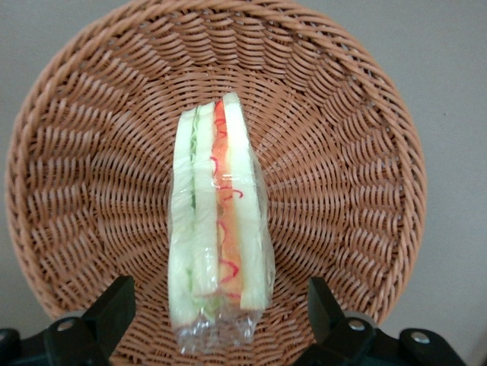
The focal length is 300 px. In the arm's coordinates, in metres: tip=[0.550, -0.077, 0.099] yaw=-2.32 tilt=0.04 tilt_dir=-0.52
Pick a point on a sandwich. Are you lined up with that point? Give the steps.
Sandwich: pixel (219, 229)
Going straight down, the gripper lands at: (223, 281)
Error right in the picture ≈ 0.000 m
Error up in the picture ≈ 0.031 m
Picture right, in the arm's axes = (cos(yaw), sin(yaw)) = (cos(-2.32), sin(-2.32)) = (-0.681, -0.732)
Picture up, in the arm's axes = (-sin(yaw), cos(yaw)) = (0.732, -0.681)
Move = error right × picture right + error up × picture up = 0.000 × (-0.681, -0.732) + 0.031 × (0.732, -0.681) = (0.023, -0.021) m
Target = tip + move = (0.550, -0.077) + (0.023, -0.021) = (0.573, -0.098) m
Length of the move = √(0.023² + (-0.021)²) = 0.031 m
Lined up (within 0.02 m)? 0.031 ≥ 0.02, so no
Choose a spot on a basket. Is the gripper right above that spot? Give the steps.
Basket: pixel (342, 152)
Going straight down, the gripper lands at: (223, 281)
Error right in the picture ≈ 0.092 m
Error up in the picture ≈ 0.067 m
Picture right, in the arm's axes = (cos(yaw), sin(yaw)) = (cos(-2.32), sin(-2.32)) = (-0.681, -0.732)
Picture up, in the arm's axes = (-sin(yaw), cos(yaw)) = (0.732, -0.681)
Move = error right × picture right + error up × picture up = 0.092 × (-0.681, -0.732) + 0.067 × (0.732, -0.681) = (-0.014, -0.113) m
Target = tip + move = (0.550, -0.077) + (-0.014, -0.113) = (0.536, -0.190) m
Length of the move = √((-0.014)² + (-0.113)²) = 0.114 m
Lined up (within 0.02 m)? 0.114 ≥ 0.02, so no
